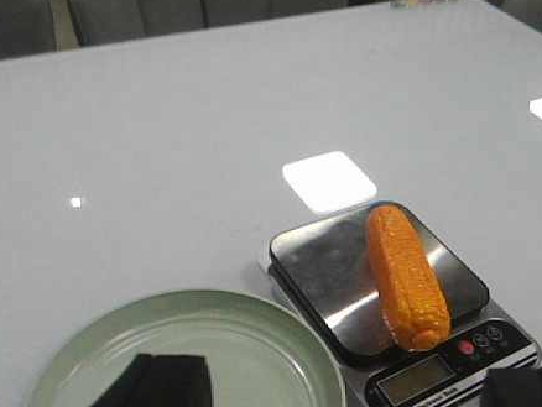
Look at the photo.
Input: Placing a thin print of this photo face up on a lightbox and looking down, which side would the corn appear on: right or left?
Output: right
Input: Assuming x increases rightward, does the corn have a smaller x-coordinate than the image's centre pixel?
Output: no
